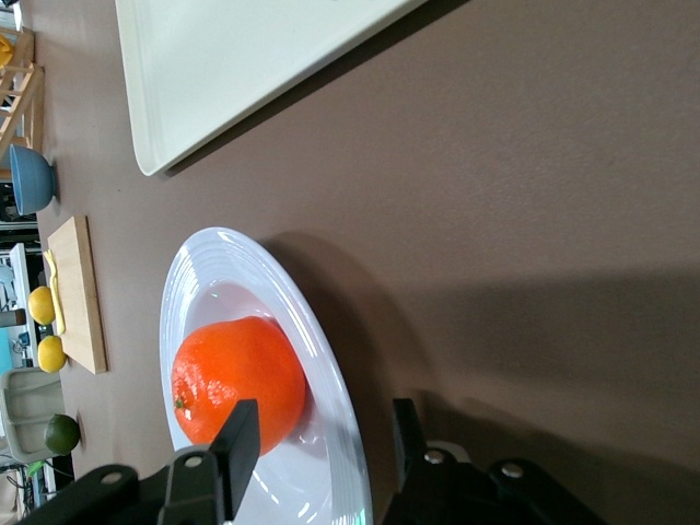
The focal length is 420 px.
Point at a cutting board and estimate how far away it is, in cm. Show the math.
Location: (69, 243)
Endpoints: (66, 222), (86, 367)
Apparent size = √((86 - 66)² + (367 - 222)²) = 146 px
Real size ≈ 24.0 cm
Distance = focal length · real size / apparent size = 420 · 24.0 / 146 = 69.0 cm
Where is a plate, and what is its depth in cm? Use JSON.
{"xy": [310, 480], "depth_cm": 21.8}
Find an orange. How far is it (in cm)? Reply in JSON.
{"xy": [230, 361], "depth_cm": 19.7}
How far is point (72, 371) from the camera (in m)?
0.920
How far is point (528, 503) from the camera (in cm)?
9.4
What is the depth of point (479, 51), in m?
0.140
